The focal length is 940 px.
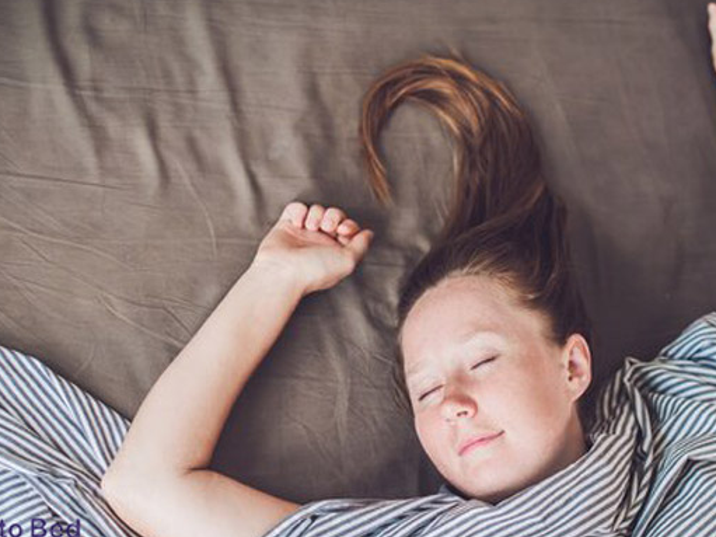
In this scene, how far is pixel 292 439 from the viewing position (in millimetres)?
1093

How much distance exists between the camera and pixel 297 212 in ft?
3.76

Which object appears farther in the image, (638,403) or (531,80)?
(531,80)

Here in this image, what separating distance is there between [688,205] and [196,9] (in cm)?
70

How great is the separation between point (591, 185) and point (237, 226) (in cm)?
47

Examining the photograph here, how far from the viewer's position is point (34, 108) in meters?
1.17

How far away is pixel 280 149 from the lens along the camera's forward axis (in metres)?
1.20

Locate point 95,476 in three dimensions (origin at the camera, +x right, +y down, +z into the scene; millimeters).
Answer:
(-283, 225, 1035)

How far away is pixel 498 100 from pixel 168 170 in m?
0.44

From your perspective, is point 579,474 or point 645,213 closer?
point 579,474

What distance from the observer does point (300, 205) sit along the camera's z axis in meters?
1.15

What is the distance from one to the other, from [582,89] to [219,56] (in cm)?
49

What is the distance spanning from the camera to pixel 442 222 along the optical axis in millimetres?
1202

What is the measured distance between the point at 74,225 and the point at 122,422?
246 millimetres

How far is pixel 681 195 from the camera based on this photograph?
4.14 feet

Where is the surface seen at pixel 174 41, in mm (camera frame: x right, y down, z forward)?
(-234, -290, 1219)

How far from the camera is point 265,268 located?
110 centimetres

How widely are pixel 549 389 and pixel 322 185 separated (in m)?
0.40

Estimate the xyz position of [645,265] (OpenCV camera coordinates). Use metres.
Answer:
(0.38, 0.00, 1.22)

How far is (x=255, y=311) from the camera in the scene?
108 cm
